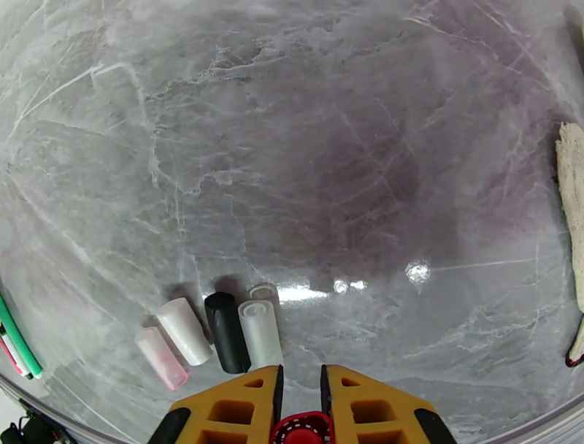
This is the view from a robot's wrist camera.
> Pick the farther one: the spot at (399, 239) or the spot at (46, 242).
The spot at (46, 242).
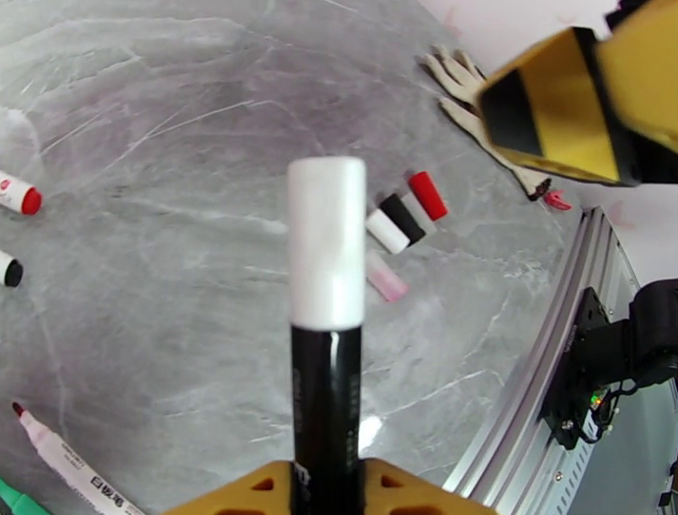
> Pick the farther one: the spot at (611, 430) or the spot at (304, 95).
The spot at (611, 430).
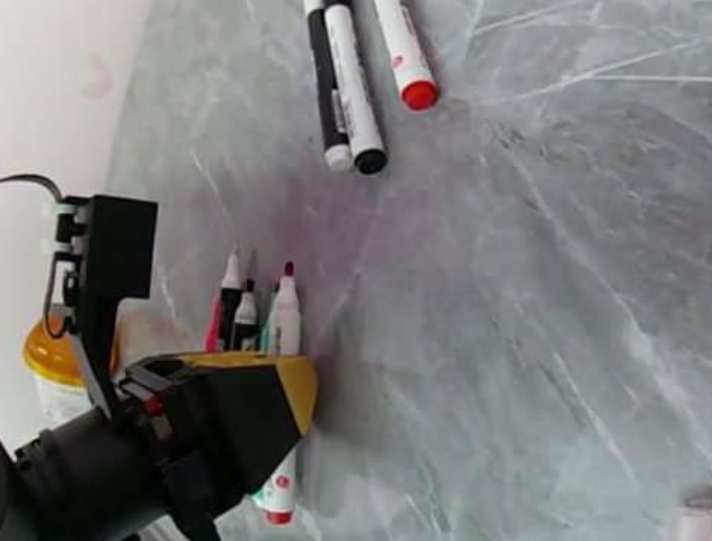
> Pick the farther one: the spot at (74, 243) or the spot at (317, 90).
The spot at (317, 90).
